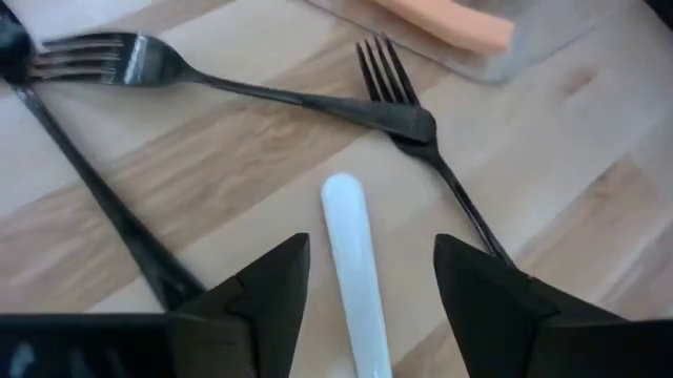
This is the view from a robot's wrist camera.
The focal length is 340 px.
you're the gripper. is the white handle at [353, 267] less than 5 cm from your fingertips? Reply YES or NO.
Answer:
YES
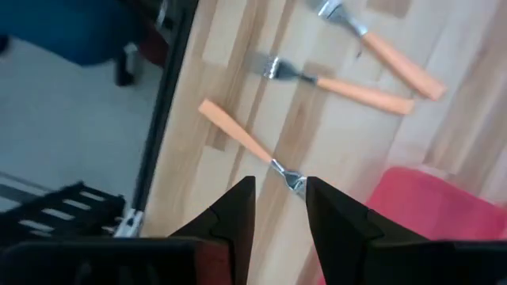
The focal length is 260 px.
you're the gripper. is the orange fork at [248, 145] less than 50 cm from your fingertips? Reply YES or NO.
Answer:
YES
